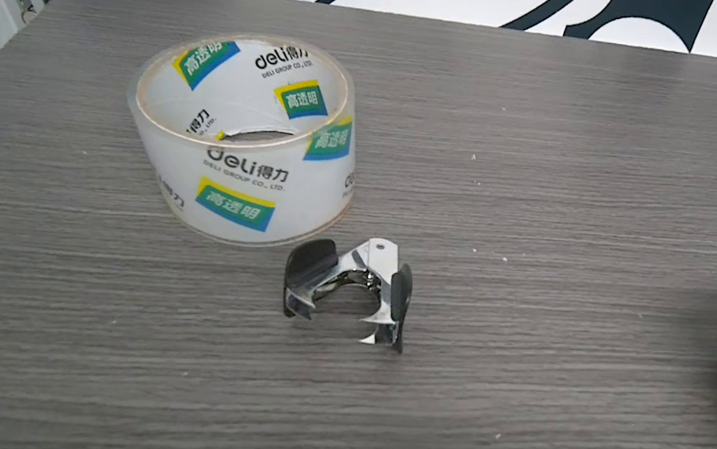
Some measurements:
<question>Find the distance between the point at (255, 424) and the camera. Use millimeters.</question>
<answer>173 millimeters</answer>
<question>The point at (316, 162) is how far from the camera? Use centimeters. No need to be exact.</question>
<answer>21 centimeters</answer>
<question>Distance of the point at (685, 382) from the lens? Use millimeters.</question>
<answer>177 millimeters</answer>
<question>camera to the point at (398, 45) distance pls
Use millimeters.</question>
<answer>362 millimeters</answer>
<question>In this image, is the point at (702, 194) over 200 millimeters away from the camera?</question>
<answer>Yes</answer>
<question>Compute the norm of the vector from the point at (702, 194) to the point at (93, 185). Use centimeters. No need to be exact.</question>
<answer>32 centimeters</answer>
